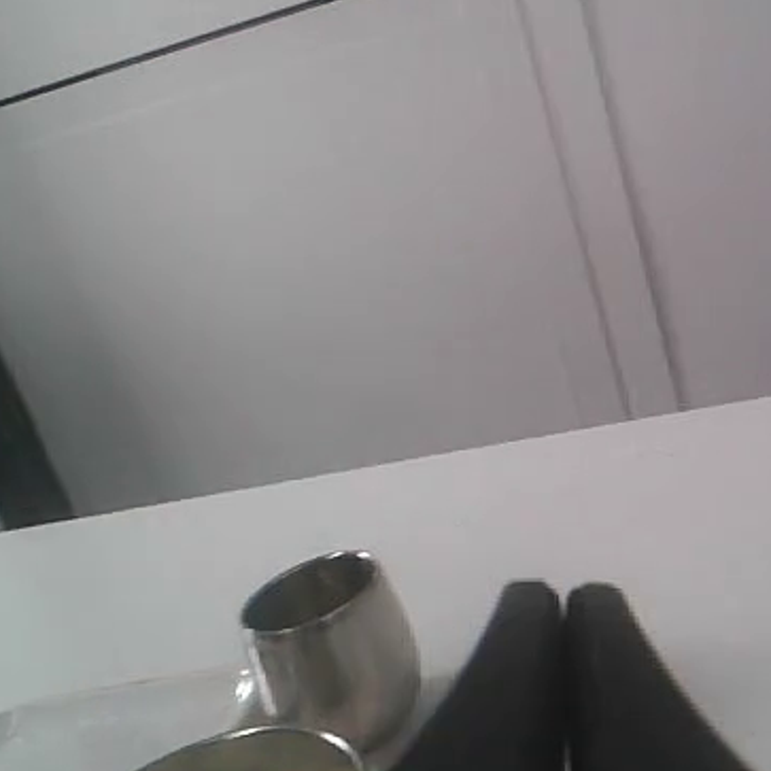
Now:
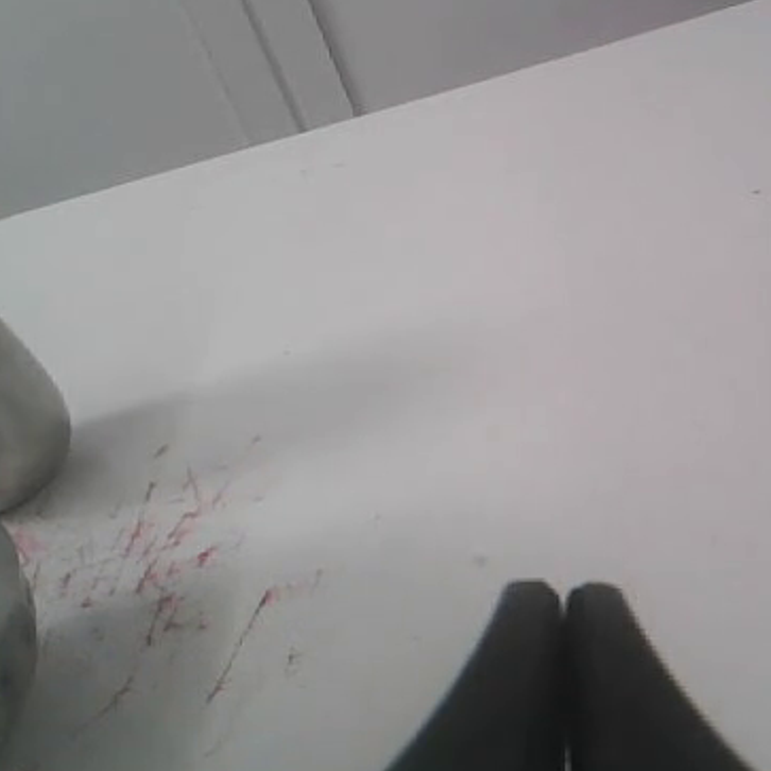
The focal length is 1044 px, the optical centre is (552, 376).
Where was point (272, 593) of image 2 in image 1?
out of view
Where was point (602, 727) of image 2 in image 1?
on the gripper
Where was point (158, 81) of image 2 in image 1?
[510, 350]
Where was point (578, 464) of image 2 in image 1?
out of view
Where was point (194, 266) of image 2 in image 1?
[535, 535]
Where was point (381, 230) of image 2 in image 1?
[713, 526]
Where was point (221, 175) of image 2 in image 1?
[565, 449]
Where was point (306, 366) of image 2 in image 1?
hidden
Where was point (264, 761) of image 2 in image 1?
out of view
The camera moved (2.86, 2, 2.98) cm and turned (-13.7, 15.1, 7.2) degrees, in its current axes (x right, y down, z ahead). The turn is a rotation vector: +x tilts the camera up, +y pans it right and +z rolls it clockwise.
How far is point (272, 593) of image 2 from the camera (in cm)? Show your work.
Same point in image 1: out of view, so can't triangulate
Estimated depth ≈ 38.0 cm
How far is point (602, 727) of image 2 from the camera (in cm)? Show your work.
Same point in image 1: it moves with the camera, so can't triangulate
Estimated depth ≈ 8.1 cm
